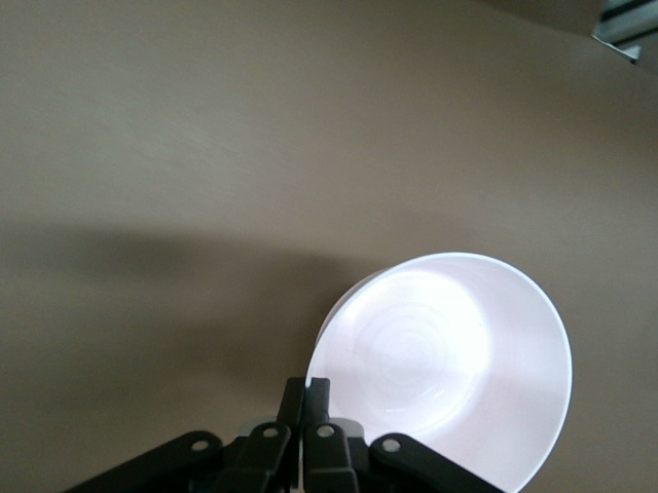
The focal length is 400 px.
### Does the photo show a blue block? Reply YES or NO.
NO

### Depth to the pink bowl at x=453, y=361, please.
approximately 8.0 in

